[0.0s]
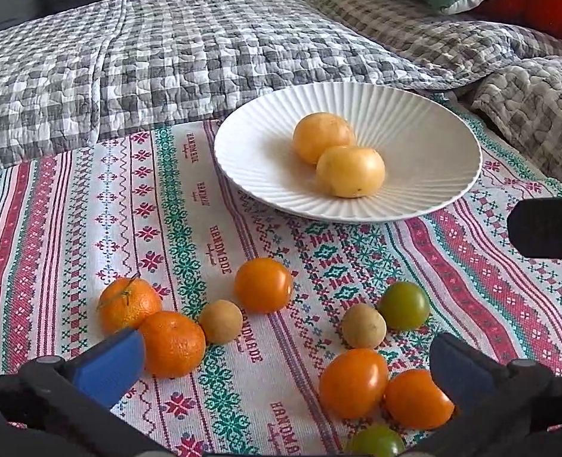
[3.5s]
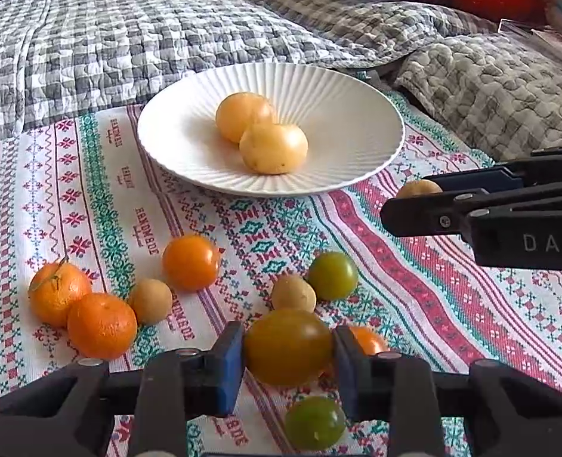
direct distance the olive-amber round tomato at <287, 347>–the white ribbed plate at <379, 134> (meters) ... 0.250
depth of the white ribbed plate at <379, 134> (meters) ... 0.348
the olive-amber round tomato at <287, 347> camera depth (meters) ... 0.138
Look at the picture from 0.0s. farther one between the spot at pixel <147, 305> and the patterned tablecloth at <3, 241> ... patterned tablecloth at <3, 241>
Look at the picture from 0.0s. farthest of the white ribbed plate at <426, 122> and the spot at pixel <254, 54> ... spot at pixel <254, 54>
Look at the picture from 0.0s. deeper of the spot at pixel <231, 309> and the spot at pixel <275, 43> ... spot at pixel <275, 43>
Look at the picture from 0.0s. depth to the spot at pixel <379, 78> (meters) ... 0.448
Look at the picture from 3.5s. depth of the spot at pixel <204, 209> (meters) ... 0.307
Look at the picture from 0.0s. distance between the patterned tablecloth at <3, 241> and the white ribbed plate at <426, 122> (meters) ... 0.385
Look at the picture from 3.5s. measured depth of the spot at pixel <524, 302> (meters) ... 0.265
